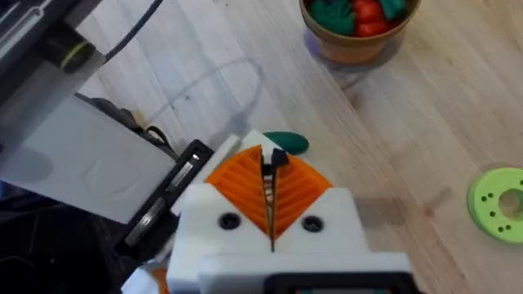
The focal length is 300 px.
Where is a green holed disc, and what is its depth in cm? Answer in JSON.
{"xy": [502, 180], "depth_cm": 36.0}
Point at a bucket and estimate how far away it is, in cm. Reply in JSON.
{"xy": [349, 50], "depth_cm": 36.4}
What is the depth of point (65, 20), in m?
0.145
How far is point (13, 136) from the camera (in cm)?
14.7
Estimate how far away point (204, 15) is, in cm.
47.4
